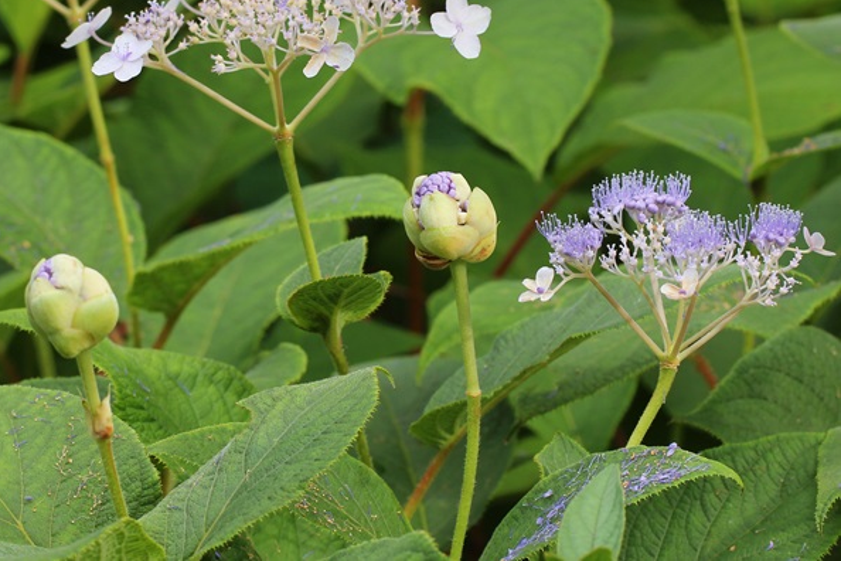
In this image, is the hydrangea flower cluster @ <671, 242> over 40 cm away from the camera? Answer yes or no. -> yes
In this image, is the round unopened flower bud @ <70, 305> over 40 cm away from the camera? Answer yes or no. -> yes
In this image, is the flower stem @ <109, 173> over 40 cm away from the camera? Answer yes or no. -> yes
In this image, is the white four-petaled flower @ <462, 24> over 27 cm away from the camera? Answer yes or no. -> yes
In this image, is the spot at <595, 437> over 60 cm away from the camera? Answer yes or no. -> yes
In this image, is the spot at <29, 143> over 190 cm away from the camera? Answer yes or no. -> no
